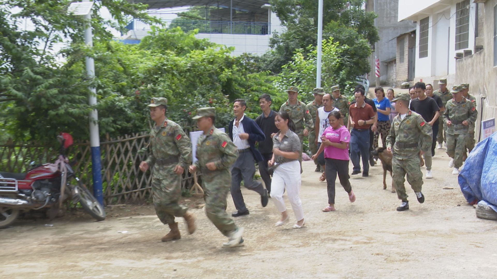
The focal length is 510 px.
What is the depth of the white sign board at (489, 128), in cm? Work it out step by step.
Endpoints: (494, 118), (482, 139)
Physical size ~ 39.2 cm
Apparent size = sqrt((494 - 482)**2 + (139 - 118)**2) = 24 px
Distance from the camera = focal length * physical size / apparent size = 510 * 39.2 / 24 = 833.0 cm
